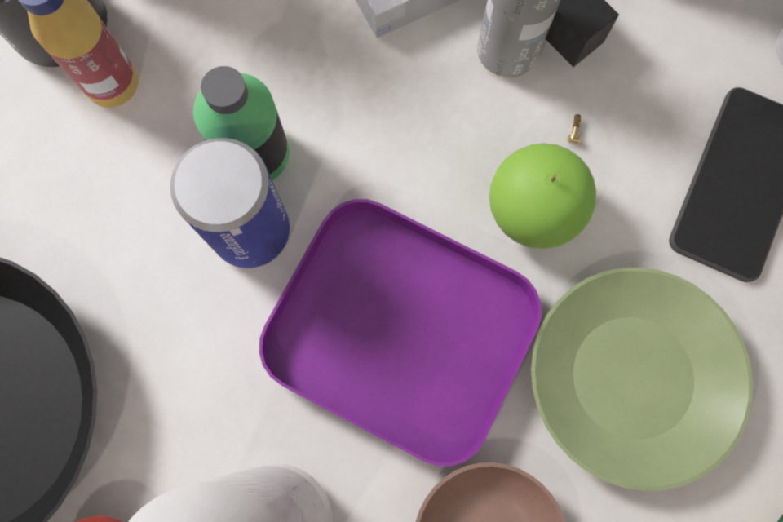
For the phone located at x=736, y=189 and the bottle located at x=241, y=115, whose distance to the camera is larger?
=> phone
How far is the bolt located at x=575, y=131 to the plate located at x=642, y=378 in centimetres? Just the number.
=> 20.9
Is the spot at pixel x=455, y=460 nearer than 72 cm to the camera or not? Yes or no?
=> Yes
